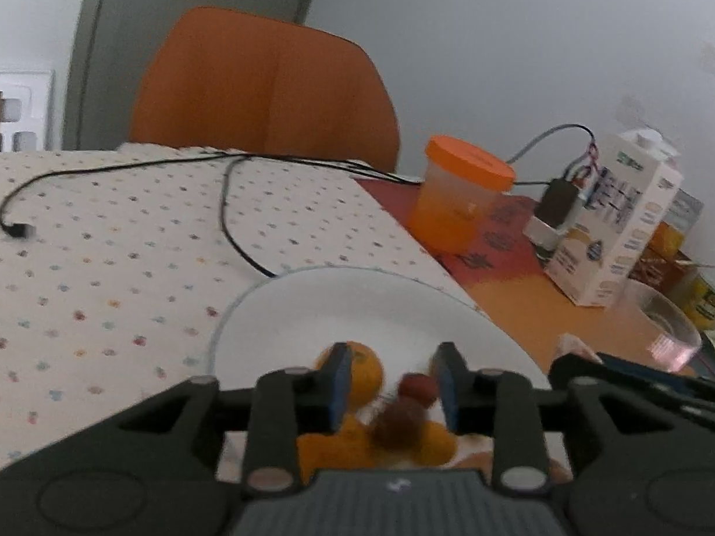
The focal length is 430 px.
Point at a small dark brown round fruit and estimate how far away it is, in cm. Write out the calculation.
Position in the image: (397, 425)
Endpoints: (374, 417), (421, 430)
Span in the image = √((421 − 374)² + (430 − 417)²) = 49 px
Real span ≈ 2.1 cm
Distance = focal length × real span / span in the image = 430 × 2.1 / 49 = 18.4 cm
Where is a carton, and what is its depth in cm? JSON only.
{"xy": [640, 178], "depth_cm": 41.1}
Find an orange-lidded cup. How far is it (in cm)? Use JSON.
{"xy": [465, 178], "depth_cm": 41.9}
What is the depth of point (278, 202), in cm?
41.5
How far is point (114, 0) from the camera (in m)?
1.034
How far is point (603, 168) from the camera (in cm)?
45.6
